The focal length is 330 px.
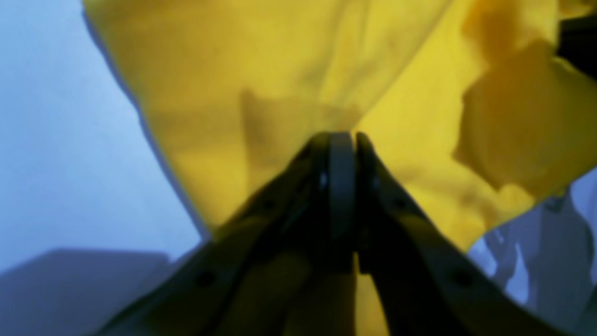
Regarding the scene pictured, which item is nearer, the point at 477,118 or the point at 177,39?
the point at 177,39

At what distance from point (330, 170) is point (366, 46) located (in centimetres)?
5.5

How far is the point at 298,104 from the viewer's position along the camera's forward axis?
11.2cm

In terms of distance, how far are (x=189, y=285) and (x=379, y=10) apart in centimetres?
11.3

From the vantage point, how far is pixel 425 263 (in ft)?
0.210

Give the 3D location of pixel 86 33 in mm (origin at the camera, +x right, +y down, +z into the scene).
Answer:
(-51, -33, 88)

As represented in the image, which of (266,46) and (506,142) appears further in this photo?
(506,142)

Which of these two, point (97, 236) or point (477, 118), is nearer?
point (97, 236)

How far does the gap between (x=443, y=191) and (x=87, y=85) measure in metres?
0.131

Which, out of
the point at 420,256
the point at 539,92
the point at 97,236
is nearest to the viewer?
the point at 420,256

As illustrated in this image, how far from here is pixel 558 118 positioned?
0.144 m

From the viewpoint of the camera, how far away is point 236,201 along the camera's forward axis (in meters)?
0.105

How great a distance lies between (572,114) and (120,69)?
0.183 m

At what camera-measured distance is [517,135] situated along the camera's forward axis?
0.477 feet

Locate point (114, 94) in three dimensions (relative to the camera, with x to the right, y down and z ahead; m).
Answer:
(-0.047, -0.019, 0.092)

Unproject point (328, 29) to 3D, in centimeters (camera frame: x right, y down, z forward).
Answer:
(1.1, -4.8, 11.5)

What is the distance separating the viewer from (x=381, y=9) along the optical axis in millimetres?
124

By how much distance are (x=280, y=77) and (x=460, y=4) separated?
96 millimetres

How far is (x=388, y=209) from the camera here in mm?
81

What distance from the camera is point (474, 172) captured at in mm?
146

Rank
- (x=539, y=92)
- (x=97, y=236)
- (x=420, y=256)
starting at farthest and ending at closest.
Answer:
(x=539, y=92) → (x=97, y=236) → (x=420, y=256)

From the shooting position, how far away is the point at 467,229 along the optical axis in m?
0.145
